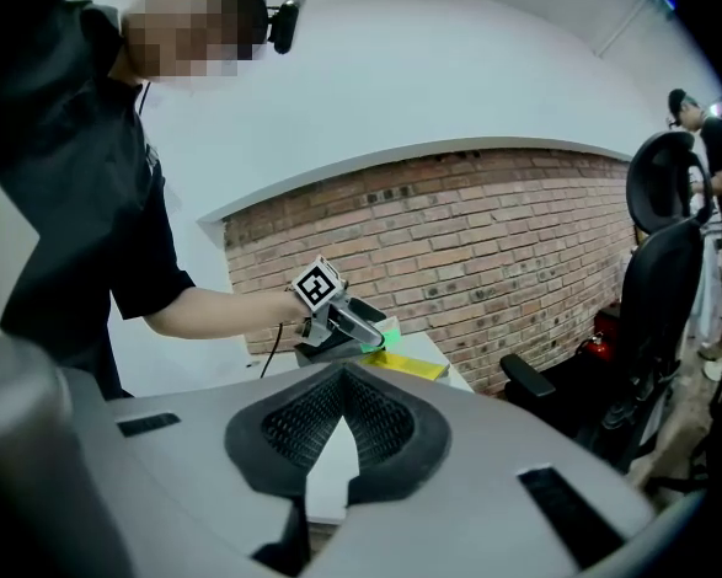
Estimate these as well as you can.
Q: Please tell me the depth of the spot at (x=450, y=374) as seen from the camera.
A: Approximately 17.0 in.
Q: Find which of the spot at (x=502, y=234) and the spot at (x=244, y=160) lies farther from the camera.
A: The spot at (x=502, y=234).
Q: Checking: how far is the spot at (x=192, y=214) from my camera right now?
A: Approximately 23.9 in.
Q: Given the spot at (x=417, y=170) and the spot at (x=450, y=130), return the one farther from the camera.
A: The spot at (x=417, y=170).
